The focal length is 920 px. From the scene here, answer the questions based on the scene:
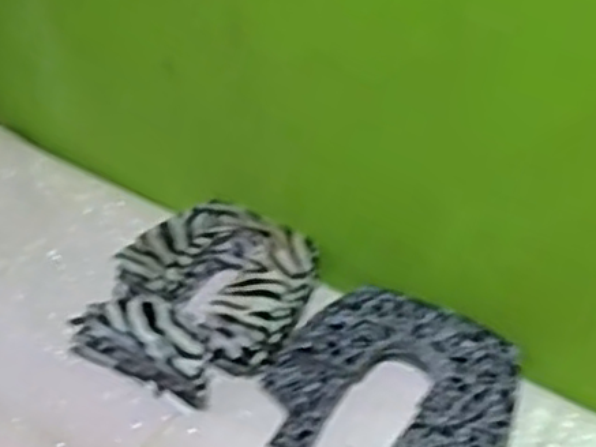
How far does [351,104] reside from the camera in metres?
0.762

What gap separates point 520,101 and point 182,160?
0.377m

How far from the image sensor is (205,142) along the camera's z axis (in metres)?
0.884

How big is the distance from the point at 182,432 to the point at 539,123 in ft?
1.209

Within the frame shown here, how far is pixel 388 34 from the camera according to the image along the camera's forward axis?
0.711m

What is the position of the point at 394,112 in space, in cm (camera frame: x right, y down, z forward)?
(7.8, -8.9, 74.5)

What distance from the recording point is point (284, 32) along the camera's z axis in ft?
2.475

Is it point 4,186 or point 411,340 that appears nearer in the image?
point 411,340

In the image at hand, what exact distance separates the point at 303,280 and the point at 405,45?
0.752 ft

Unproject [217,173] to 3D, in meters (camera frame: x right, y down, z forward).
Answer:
(-0.079, -0.048, 0.903)

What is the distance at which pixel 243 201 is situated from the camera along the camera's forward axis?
2.950ft

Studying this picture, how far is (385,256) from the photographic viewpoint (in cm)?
83.0

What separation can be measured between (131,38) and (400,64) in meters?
0.267

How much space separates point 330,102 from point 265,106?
0.222 feet

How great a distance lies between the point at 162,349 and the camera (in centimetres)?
74.5

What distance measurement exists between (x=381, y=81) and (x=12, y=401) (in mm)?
398

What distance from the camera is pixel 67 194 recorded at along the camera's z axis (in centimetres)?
95.9

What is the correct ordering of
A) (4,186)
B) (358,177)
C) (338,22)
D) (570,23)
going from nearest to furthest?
(570,23)
(338,22)
(358,177)
(4,186)

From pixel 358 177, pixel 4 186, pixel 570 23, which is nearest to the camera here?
pixel 570 23

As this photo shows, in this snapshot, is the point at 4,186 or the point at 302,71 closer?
the point at 302,71

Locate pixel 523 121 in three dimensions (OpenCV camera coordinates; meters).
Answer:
(0.166, -0.074, 0.680)

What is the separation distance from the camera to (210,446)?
73.1 centimetres

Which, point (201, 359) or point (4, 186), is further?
point (4, 186)
